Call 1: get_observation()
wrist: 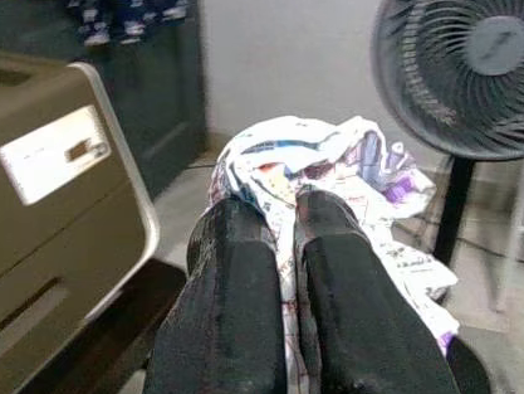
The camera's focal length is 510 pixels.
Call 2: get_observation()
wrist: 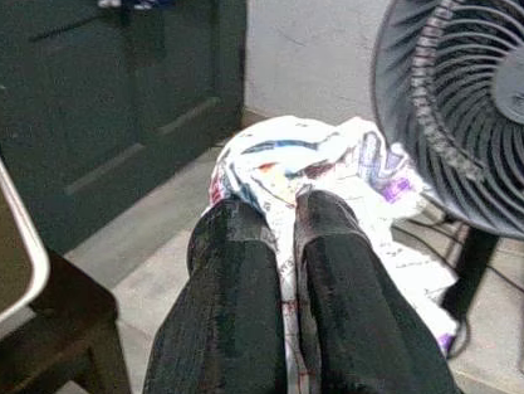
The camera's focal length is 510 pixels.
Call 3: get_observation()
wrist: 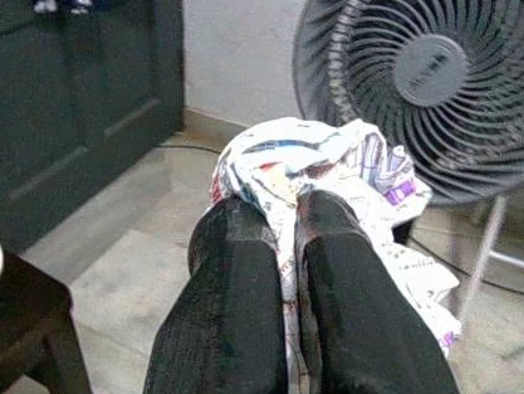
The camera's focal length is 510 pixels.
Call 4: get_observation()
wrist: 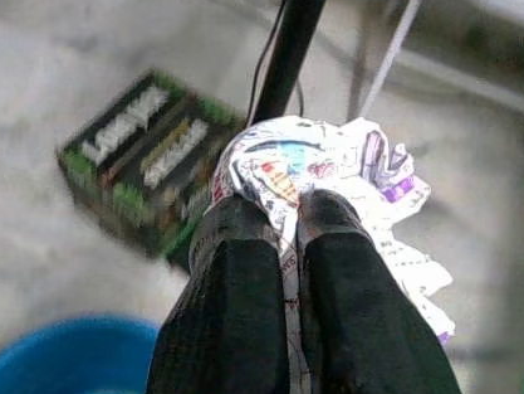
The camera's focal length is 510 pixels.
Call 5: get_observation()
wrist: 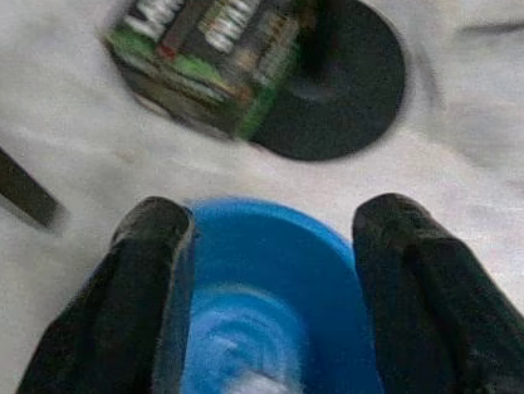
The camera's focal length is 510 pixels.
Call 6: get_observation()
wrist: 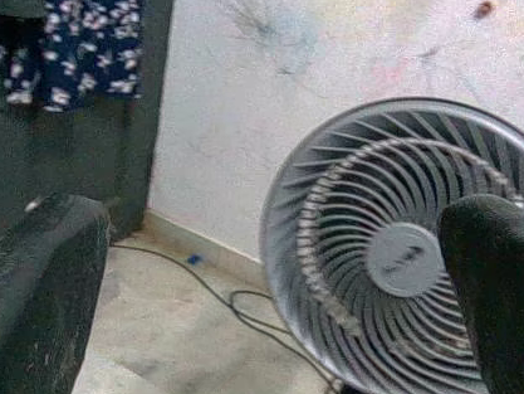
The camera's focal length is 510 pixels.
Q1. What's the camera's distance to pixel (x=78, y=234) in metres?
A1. Close to 0.078 meters.

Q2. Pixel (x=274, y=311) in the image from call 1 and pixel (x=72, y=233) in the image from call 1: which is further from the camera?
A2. I'd go with pixel (x=72, y=233) in the image from call 1.

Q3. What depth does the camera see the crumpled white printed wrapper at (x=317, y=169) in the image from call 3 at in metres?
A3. The camera is 0.102 meters from the crumpled white printed wrapper at (x=317, y=169) in the image from call 3.

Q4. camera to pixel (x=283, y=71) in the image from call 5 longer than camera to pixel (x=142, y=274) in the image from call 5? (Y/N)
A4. Y

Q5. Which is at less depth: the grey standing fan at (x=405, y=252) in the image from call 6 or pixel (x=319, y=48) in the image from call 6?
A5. The grey standing fan at (x=405, y=252) in the image from call 6.

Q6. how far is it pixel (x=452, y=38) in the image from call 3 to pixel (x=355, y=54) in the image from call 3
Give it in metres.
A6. Approximately 0.084 meters.

